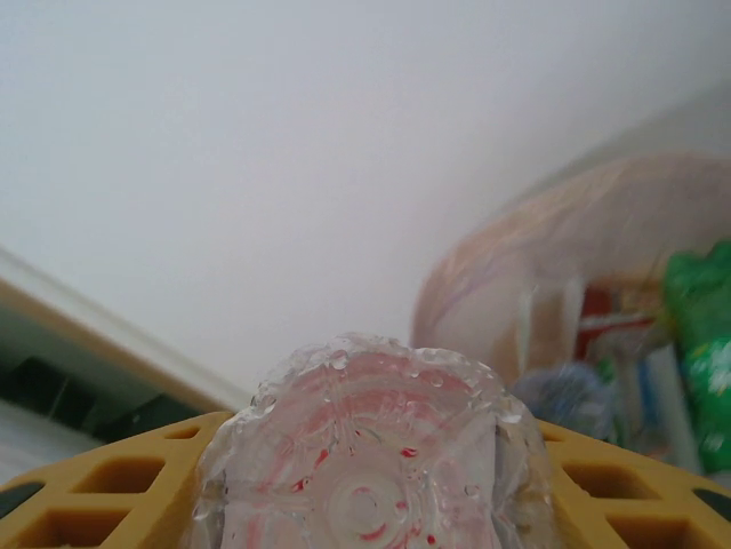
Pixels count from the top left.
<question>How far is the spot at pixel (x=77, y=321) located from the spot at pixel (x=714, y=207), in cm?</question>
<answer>Straight line: 83.7 cm.</answer>
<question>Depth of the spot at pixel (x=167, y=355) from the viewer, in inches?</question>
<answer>31.8 in.</answer>
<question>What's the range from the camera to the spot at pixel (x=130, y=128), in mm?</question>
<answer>The depth is 511 mm.</answer>
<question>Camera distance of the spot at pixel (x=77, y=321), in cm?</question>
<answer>73.3 cm, roughly.</answer>
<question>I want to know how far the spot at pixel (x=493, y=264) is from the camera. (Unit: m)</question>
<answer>The camera is 0.403 m from the spot at pixel (x=493, y=264).</answer>
